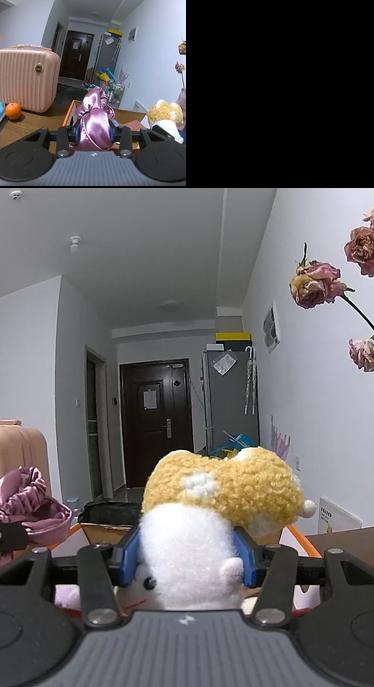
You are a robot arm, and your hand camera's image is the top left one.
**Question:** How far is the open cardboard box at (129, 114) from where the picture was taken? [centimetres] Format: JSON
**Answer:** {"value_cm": 42.8}

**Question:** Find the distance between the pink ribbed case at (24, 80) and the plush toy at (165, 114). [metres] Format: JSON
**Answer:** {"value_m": 0.414}

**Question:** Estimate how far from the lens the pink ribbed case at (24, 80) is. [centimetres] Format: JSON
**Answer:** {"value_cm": 31.7}

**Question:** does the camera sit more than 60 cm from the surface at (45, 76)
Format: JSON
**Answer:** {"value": false}

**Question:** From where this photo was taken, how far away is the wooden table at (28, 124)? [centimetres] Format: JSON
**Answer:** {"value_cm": 29.8}

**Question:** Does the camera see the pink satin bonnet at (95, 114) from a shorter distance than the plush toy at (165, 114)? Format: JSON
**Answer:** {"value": true}

